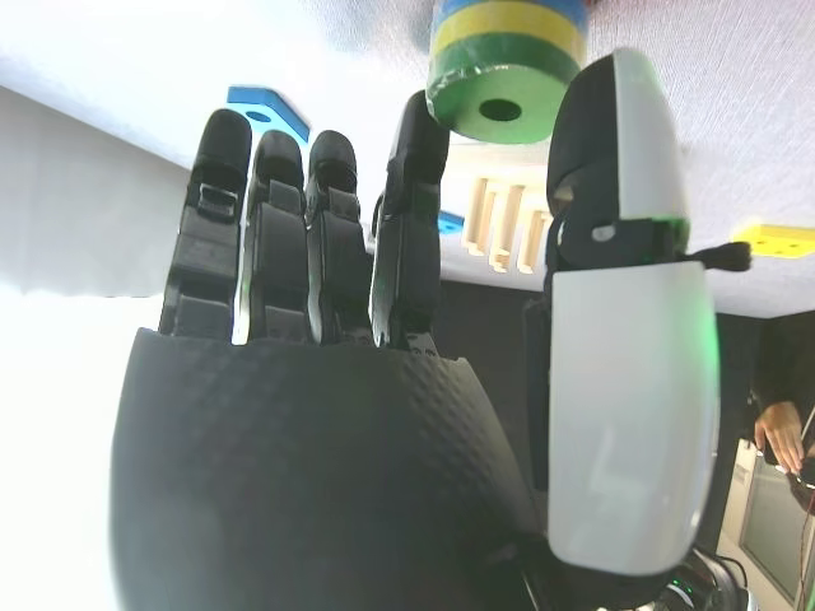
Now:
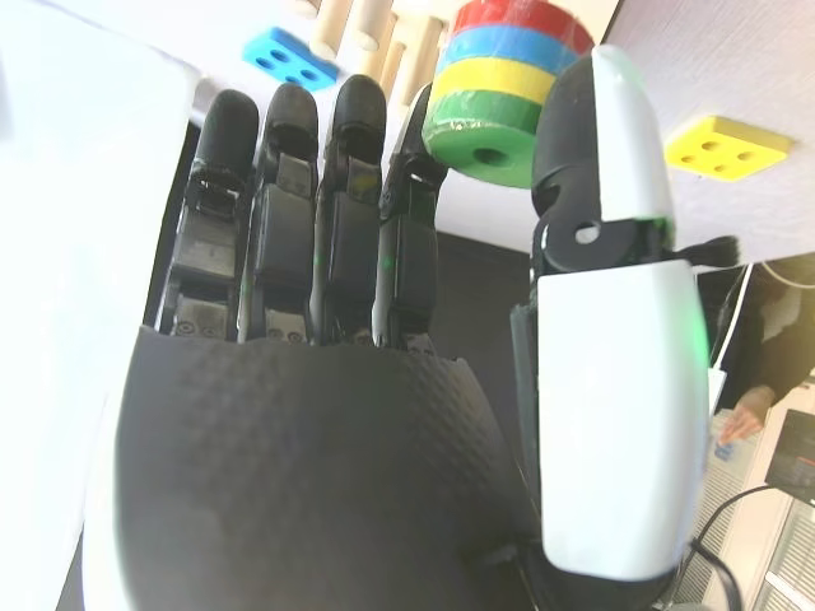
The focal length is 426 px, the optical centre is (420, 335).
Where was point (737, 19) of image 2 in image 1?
[747, 188]
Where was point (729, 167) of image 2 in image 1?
[785, 251]
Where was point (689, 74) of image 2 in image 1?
[727, 209]
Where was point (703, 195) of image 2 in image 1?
[781, 262]
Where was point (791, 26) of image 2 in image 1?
[786, 188]
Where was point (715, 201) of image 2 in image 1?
[794, 265]
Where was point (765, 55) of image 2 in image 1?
[778, 199]
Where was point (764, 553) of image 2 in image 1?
out of view
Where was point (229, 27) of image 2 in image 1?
hidden
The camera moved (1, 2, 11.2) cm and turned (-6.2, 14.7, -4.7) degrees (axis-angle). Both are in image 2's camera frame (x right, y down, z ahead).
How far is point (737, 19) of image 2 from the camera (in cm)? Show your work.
In image 1: (747, 188)
Lens distortion: too large to triangulate
Estimated depth: about 14.9 cm
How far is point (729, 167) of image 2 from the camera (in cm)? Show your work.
In image 1: (785, 251)
Lens distortion: too large to triangulate
Estimated depth: about 24.1 cm
